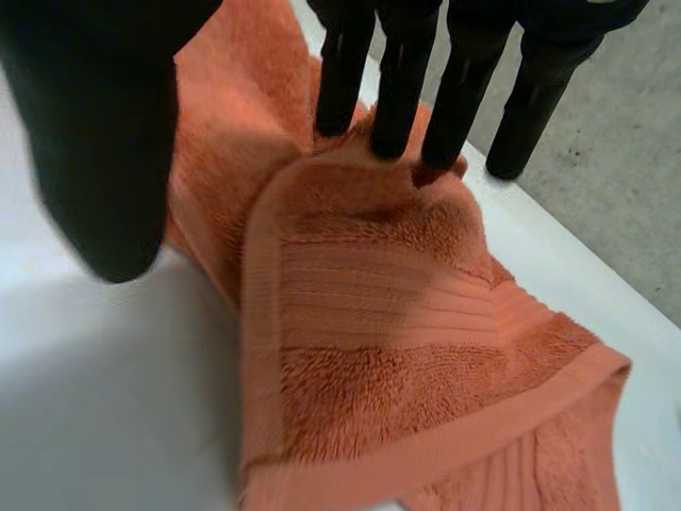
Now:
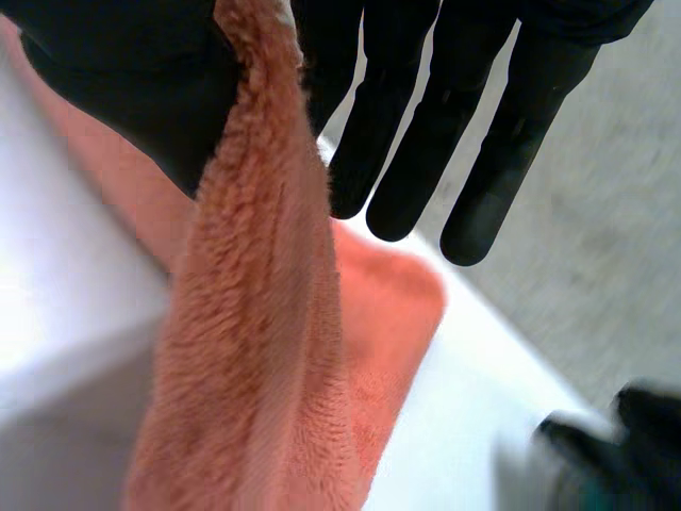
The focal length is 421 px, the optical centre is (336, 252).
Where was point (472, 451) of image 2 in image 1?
[657, 420]
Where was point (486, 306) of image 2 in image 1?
[623, 282]
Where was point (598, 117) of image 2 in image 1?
out of view
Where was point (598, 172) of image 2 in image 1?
out of view
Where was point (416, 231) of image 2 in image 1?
[540, 205]
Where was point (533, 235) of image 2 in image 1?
out of view
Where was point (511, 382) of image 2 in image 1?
[671, 359]
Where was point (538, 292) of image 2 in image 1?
out of view
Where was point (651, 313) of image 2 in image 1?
out of view
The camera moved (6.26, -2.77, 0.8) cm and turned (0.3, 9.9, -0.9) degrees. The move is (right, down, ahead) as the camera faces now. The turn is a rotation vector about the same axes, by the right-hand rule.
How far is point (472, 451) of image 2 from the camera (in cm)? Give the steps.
Same point in image 1: (657, 420)
Lens distortion: small
Without the rotation = (657, 420) rotated by (-0.3, -9.9, 0.9) degrees = (553, 409)
Disparity in x = 553 − 472 = 81 px
Pixels from centre = 553 − 336 = 217 px
Depth = (focal length × move right − pixels from centre × move ahead) ÷ disparity = (421 × 6.26 − 217 × 0.8) ÷ 81 = (2635.46 − 173.6) ÷ 81 = 2461.86 ÷ 81 = 30.4 cm
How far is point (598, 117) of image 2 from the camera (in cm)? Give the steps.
Same point in image 1: out of view, so can't triangulate
Depth by eye ≈ 49.1 cm
